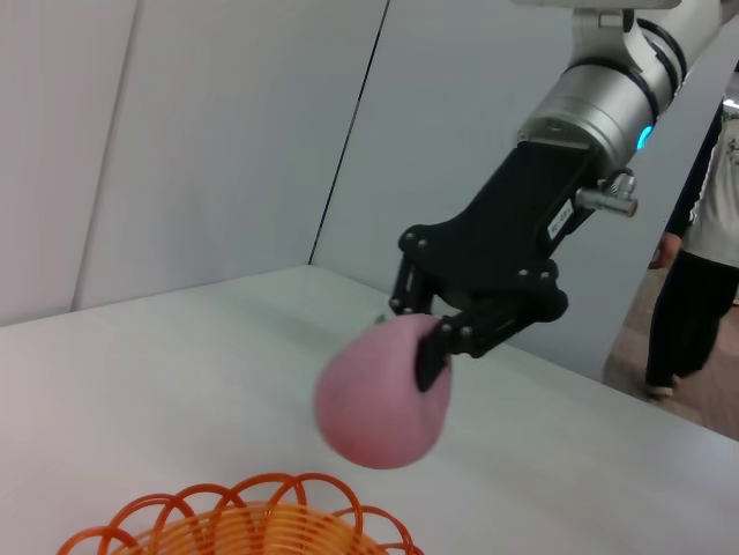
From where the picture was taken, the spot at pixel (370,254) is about 90.6 cm away.
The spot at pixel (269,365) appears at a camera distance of 57.0 cm.
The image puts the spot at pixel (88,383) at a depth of 45.6 cm.
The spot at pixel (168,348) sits 54.2 cm from the camera.
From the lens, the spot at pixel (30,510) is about 33.0 cm away.
